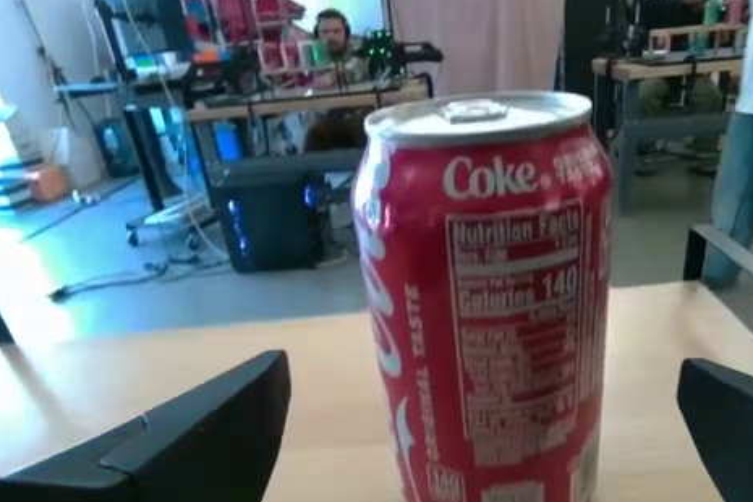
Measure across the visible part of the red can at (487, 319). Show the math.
Physical span: about 5.8 cm
Edges: (373, 319), (604, 319)
Span in the image = 604 - 373 = 231 px
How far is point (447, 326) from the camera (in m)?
0.12
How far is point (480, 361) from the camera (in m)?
0.12
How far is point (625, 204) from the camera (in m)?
3.19
